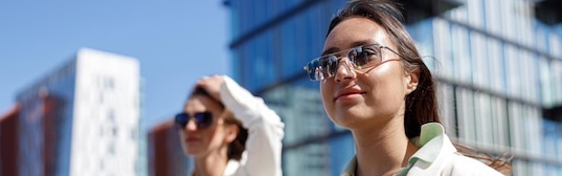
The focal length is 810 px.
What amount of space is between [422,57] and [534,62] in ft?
83.1

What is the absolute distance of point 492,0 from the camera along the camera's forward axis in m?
25.0

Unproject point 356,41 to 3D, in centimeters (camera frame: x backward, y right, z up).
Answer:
(-190, 18, 11)

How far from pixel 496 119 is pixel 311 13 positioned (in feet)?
20.8

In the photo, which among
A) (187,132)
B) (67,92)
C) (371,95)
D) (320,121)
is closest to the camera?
(371,95)

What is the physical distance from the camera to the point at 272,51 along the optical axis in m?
24.4

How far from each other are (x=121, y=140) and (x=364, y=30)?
76.4 meters

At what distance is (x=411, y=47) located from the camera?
196 cm

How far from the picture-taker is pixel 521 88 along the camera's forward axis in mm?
25152

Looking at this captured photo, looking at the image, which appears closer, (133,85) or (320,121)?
(320,121)

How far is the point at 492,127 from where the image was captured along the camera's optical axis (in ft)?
77.9

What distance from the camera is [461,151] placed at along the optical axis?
6.68 ft

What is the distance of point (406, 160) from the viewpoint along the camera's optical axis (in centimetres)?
187

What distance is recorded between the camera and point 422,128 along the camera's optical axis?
188 cm

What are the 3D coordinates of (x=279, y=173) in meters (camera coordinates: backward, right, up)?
(-3.32, 0.00, -0.35)

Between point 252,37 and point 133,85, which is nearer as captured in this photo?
point 252,37

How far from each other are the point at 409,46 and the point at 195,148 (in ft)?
5.92

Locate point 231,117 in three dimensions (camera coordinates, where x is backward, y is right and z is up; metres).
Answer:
(-3.68, -0.22, -0.14)

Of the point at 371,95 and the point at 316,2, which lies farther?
the point at 316,2

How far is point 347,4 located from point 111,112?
249 ft

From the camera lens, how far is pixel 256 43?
996 inches

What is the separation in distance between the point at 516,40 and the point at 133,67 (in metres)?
57.8

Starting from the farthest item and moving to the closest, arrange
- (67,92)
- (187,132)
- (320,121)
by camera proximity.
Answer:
(67,92)
(320,121)
(187,132)
